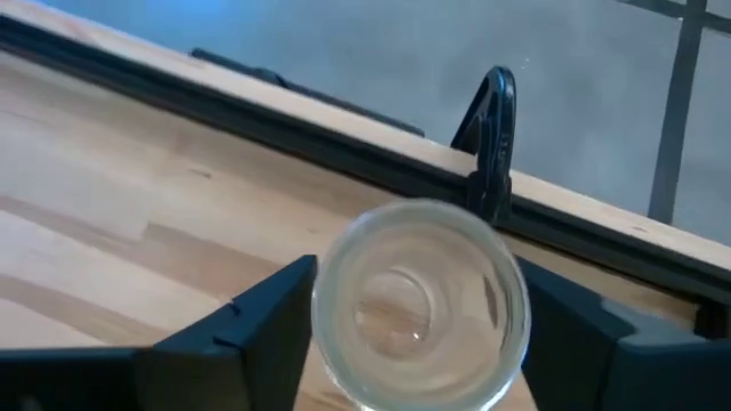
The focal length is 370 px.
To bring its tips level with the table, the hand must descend 11.5 cm.
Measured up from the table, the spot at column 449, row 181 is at 1.5 cm.
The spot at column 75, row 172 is 0.0 cm above the table.
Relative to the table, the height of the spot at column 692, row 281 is 1.5 cm.
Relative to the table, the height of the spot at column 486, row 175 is 3.3 cm.
